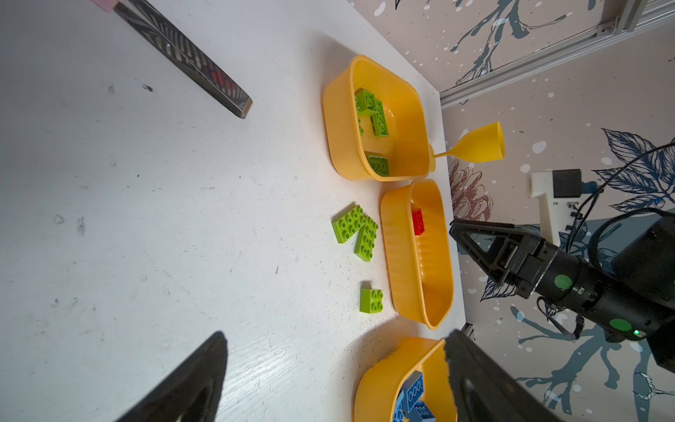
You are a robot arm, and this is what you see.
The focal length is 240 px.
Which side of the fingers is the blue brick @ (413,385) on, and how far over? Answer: It's 135 mm right.
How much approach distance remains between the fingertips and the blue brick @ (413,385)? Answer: The blue brick @ (413,385): 171 mm.
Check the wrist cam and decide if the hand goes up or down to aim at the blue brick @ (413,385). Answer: Down from the camera's view.
